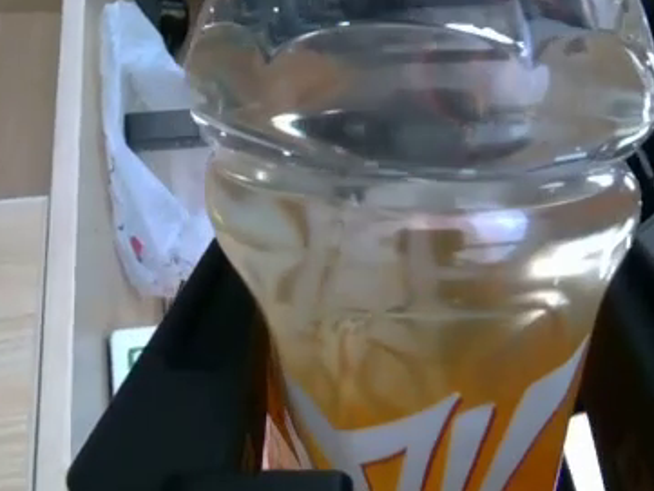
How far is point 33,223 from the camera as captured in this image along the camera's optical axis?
0.424 m

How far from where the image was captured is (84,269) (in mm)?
430

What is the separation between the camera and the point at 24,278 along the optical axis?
40.2cm

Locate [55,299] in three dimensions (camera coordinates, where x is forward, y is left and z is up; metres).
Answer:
(0.393, 0.170, -0.034)

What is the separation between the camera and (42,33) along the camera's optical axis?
1221 millimetres

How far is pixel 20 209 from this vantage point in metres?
0.430

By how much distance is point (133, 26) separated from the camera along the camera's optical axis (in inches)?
24.06

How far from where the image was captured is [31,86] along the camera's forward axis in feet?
3.837

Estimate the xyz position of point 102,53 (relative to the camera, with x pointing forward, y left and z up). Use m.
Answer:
(0.537, 0.199, 0.171)

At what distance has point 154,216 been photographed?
0.581 metres

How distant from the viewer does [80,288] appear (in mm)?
413
